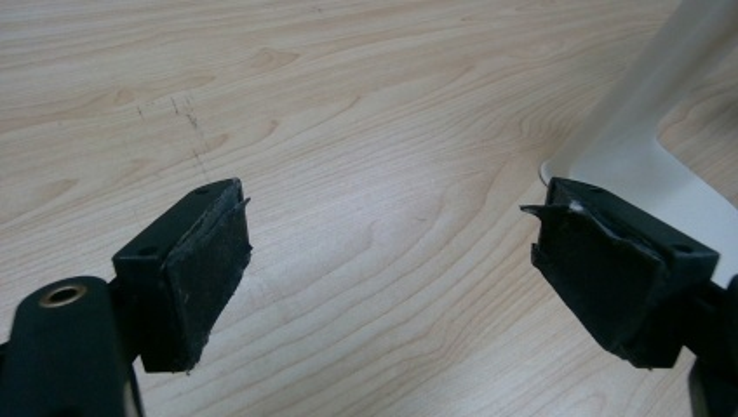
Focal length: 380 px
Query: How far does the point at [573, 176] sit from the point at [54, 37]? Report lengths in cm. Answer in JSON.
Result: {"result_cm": 36.5}
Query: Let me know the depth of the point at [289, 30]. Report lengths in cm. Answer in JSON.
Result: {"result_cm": 31.1}
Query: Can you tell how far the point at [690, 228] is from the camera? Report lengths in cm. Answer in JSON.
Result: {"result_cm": 23.7}
